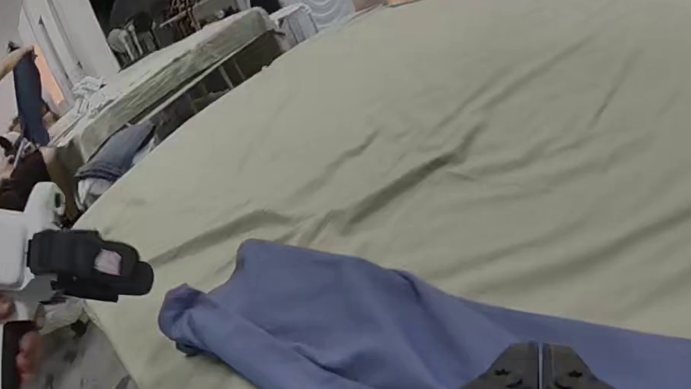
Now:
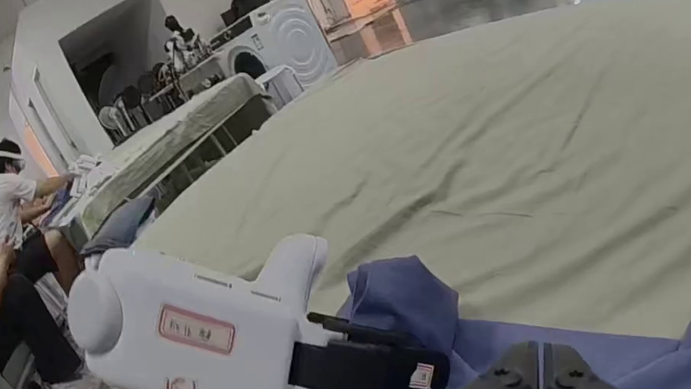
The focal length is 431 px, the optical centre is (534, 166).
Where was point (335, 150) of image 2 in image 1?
[347, 96]
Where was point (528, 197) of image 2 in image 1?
[552, 172]
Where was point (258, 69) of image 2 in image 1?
[274, 5]
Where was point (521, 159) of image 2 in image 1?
[546, 131]
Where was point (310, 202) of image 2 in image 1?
[317, 148]
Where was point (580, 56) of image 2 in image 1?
[613, 32]
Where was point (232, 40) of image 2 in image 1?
out of view
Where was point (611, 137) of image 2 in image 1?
[642, 121]
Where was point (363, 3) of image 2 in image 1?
out of view
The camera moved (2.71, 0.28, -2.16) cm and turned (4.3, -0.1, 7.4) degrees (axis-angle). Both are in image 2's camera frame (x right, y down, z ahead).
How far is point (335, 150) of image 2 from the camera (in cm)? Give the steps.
Same point in image 1: (347, 96)
Lens distortion: too large to triangulate
Depth ≈ 74.0 cm
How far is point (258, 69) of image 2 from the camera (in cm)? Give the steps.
Same point in image 1: (274, 5)
Lens distortion: too large to triangulate
Depth ≈ 249.3 cm
